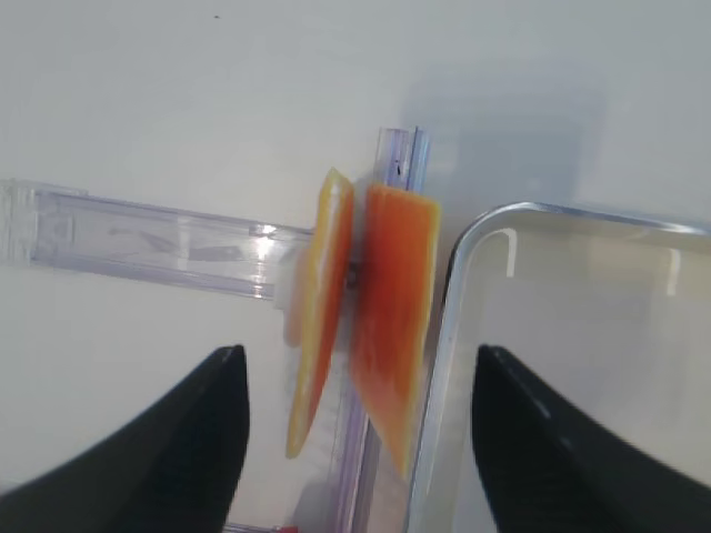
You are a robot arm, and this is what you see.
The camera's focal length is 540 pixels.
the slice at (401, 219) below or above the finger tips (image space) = above
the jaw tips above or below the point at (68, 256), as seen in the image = below
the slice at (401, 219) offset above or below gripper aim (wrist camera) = up by 1 cm
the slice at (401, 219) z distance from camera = 18 cm
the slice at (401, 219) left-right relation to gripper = right
